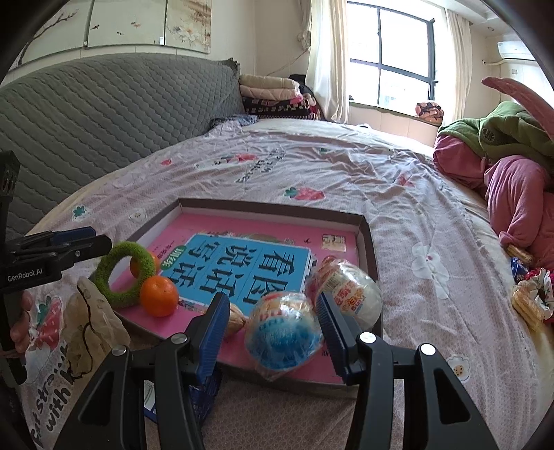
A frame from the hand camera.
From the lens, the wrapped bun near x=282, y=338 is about 11.3 centimeters away.
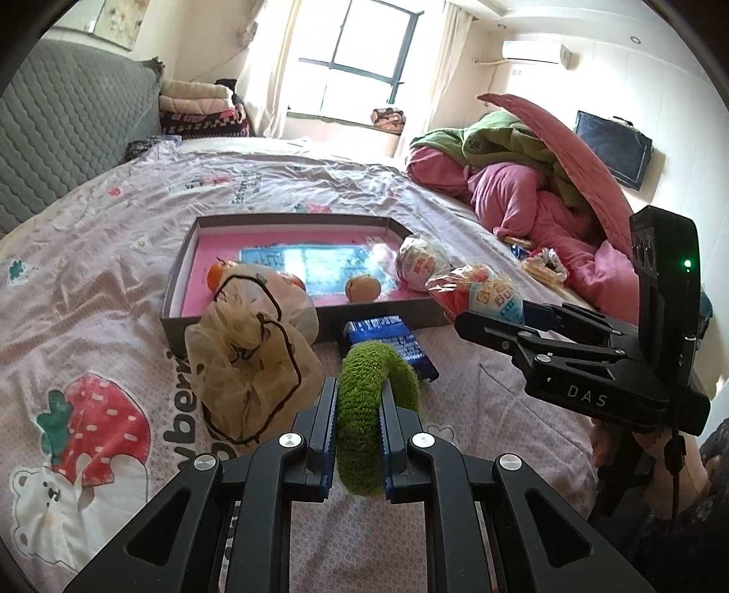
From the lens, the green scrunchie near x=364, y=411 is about 9.6 centimeters away.
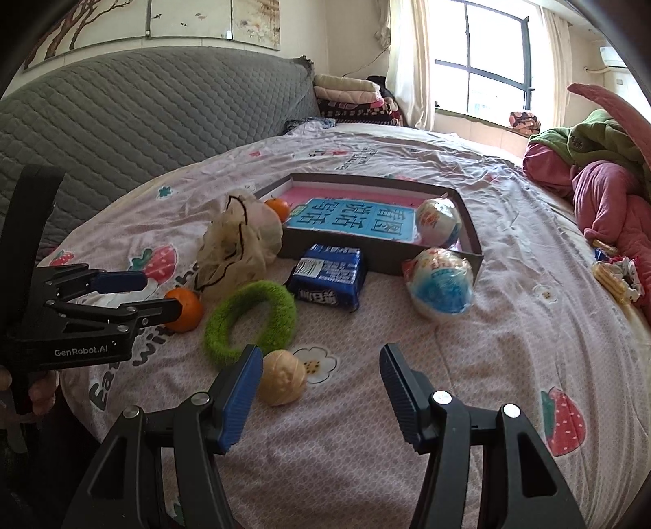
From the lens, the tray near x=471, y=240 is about 23.9 centimeters away.
